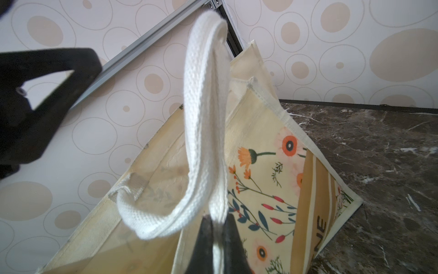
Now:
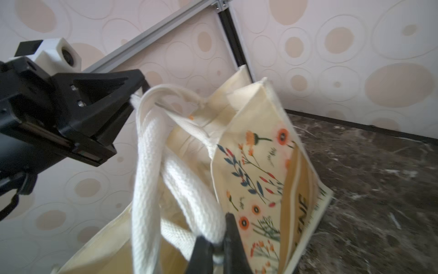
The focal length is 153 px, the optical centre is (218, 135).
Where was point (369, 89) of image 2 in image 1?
[375, 65]
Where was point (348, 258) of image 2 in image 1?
[360, 245]
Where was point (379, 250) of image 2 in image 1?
[396, 235]
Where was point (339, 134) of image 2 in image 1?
[346, 117]
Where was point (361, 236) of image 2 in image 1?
[374, 221]
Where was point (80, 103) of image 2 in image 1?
moved
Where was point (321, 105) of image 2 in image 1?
[326, 90]
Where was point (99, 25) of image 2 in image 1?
[101, 35]
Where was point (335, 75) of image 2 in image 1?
[336, 56]
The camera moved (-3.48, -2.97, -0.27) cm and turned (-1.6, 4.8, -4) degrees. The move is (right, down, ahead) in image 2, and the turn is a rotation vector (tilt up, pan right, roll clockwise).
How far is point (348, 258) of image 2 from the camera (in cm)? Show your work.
Same point in image 1: (360, 245)
Lens distortion: small, but non-square pixels can throw off triangulation
Depth by eye ≈ 26.9 cm
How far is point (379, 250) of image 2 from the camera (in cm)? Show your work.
Same point in image 1: (396, 235)
Lens distortion: small, but non-square pixels can throw off triangulation
Depth by eye ≈ 25.9 cm
